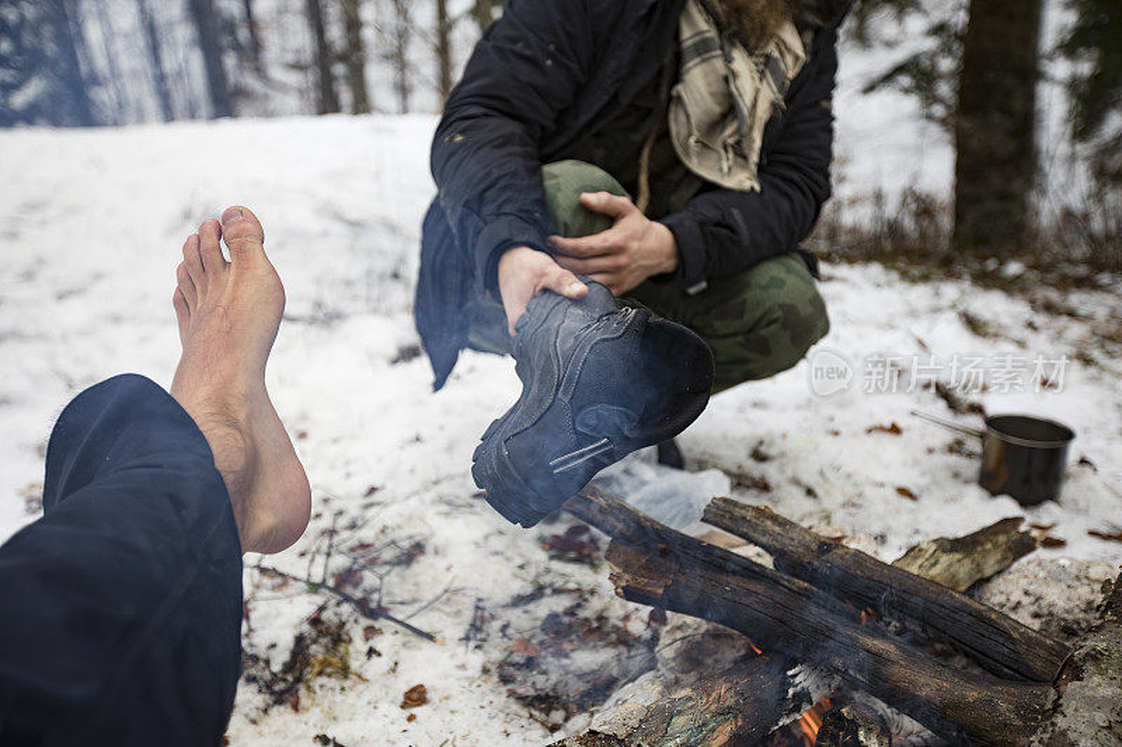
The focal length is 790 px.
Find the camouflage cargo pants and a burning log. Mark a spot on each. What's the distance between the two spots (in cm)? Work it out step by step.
Camouflage cargo pants: pixel (718, 313), depth ≈ 102.6 cm
Burning log: pixel (805, 627), depth ≈ 64.7 cm
Offset across the image ≈ 28.6 cm
Depth offset = 102.6 − 64.7 = 37.9 cm
Distance = √(offset across the image² + depth offset²) = √(28.6² + 37.9²) = 47.5 cm
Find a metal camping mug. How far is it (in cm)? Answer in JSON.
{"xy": [1018, 454], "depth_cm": 104.4}
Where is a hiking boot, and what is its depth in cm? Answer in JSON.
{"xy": [586, 400], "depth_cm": 57.8}
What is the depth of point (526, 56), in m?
0.888
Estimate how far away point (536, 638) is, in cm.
78.4
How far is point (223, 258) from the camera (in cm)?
63.7
